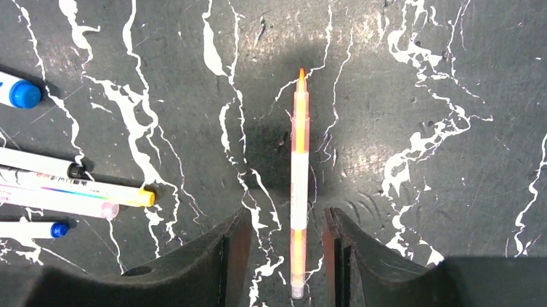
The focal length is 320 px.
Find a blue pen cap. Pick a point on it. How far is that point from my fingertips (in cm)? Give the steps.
Where the fingertips would meet: pixel (286, 213), depth ~ 14.9 cm
Blue pen cap: pixel (24, 97), depth ~ 16.3 cm
Forward = object depth - fingertip depth = 16.3 - 14.9 = 1.4 cm
Right of the fingertips ~ -13.8 cm
Down from the fingertips ~ -5.9 cm
Straight-line distance = sqrt(forward**2 + right**2 + down**2) = sqrt(1.4**2 + (-13.8)**2 + (-5.9)**2) = 15.1 cm
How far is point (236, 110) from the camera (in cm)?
17.7
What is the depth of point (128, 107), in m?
0.176
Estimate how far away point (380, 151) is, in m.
0.186
